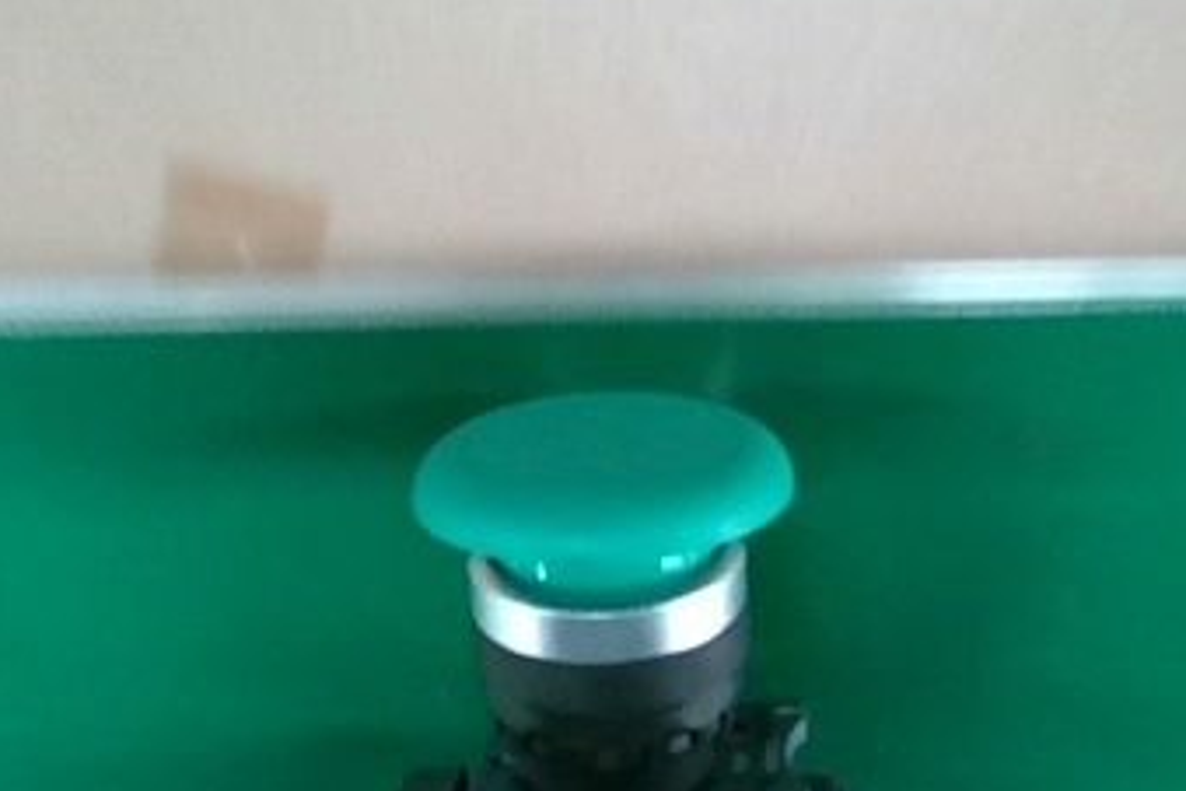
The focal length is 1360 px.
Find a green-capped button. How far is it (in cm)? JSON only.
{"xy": [596, 498], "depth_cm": 13.6}
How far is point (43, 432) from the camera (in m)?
0.172
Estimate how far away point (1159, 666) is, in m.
0.178
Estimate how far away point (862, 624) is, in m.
0.177
